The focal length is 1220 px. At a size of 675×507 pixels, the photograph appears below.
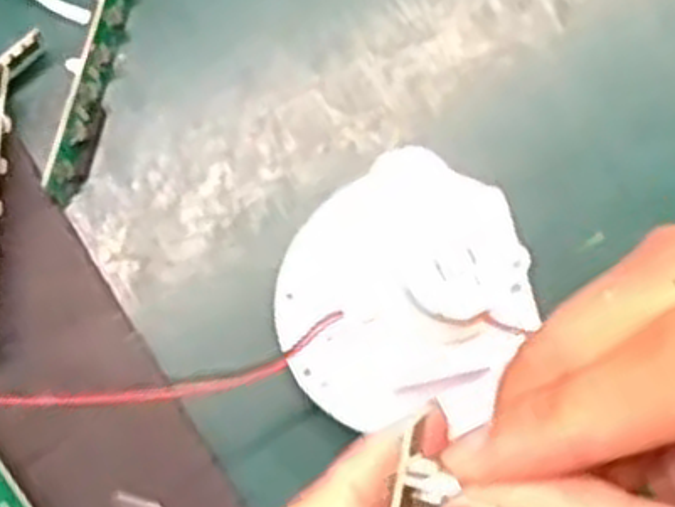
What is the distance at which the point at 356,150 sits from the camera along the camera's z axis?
1.197 feet

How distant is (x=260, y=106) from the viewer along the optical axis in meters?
0.365

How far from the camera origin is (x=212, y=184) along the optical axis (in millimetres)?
360

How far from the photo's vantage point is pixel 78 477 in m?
0.338

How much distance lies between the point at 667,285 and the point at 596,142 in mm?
172

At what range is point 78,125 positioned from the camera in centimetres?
34.5

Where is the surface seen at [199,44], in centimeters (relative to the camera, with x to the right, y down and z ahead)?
(-4.2, -6.4, 36.6)

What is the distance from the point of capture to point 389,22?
372mm

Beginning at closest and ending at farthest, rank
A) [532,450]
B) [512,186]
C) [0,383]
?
[532,450] < [0,383] < [512,186]

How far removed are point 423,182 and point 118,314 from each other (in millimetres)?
104

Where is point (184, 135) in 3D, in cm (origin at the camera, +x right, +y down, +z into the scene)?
(-4.6, -3.5, 36.1)

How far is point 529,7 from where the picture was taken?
14.84 inches

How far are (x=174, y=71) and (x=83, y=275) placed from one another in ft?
0.222

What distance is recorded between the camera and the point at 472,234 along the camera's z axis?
0.984 ft

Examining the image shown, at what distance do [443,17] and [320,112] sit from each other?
4.8cm

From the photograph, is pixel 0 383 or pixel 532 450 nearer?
pixel 532 450

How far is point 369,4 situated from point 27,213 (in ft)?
0.399

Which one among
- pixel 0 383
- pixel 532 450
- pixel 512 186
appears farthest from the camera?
pixel 512 186

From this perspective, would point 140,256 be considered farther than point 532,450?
Yes

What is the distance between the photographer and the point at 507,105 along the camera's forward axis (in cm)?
37.2

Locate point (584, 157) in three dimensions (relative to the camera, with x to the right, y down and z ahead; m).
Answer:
(0.074, -0.029, 0.372)

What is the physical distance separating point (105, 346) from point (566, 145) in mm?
150
